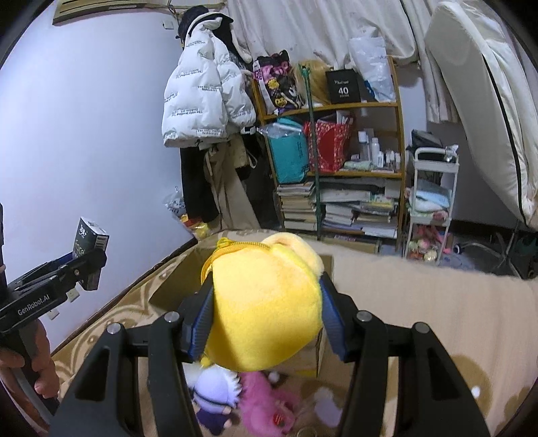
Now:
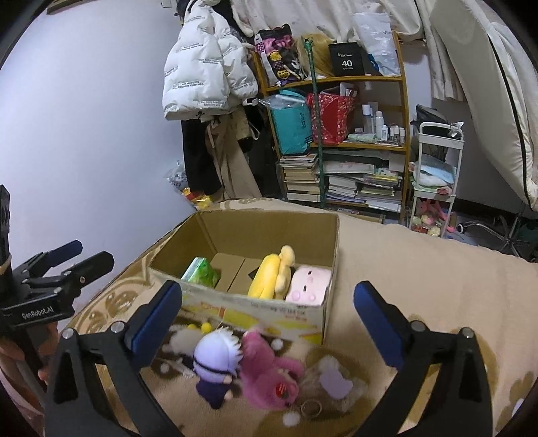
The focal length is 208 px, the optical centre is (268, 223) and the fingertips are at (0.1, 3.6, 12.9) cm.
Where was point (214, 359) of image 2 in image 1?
[214, 391]
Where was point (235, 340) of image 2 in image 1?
[233, 375]
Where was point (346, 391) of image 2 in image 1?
[339, 419]
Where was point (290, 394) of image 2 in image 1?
[286, 423]
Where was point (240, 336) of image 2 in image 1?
[238, 371]
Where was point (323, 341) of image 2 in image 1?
[318, 374]
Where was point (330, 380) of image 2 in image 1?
[324, 409]
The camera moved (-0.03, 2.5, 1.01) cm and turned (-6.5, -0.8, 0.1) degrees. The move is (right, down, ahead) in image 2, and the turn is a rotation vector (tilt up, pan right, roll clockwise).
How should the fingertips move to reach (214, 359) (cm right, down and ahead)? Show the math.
Same point in image 1: (214, 391)
Lens distortion: too large to triangulate
Depth by eye ~ 18.6 cm
Right of the camera ~ -5.9 cm
Down from the camera ~ 14.9 cm
From the fingertips = (right, down, depth) - fingertips = (-5.9, 14.9, 18.6) - (0.1, 3.6, 12.9) = (-6.0, 11.3, 5.7) cm
Is that point where the fingertips would close? no
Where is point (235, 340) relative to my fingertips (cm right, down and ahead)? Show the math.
Same point in image 1: (233, 375)
Lens distortion: too large to triangulate
Depth by eye ~ 20.5 cm
Right of the camera ~ -3.7 cm
Down from the camera ~ 13.2 cm
From the fingertips = (right, down, depth) - fingertips = (-3.7, 13.2, 20.5) - (0.1, 3.6, 12.9) = (-3.8, 9.6, 7.6) cm
Is that point where the fingertips would close? no
